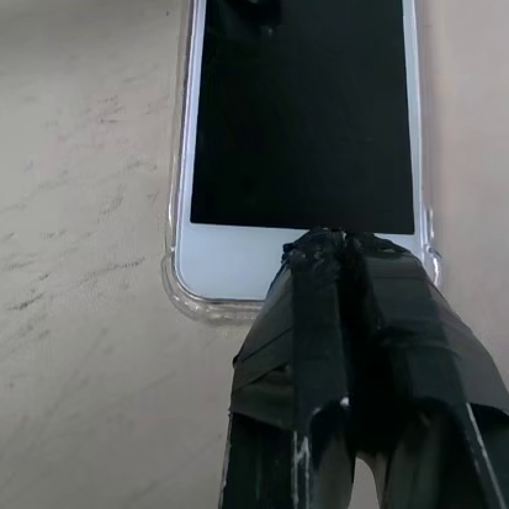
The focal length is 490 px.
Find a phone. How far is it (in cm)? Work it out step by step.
Location: (265, 62)
Opposite edges: (182, 125), (421, 104)
Apparent size = sqrt((421 - 182)^2 + (125 - 104)^2) = 240 px
Actual size ≈ 5.7 cm
Distance = focal length * actual size / apparent size = 490 * 5.7 / 240 = 11.6 cm
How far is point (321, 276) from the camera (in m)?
0.074
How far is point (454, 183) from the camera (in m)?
0.112
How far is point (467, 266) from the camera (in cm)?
10.7
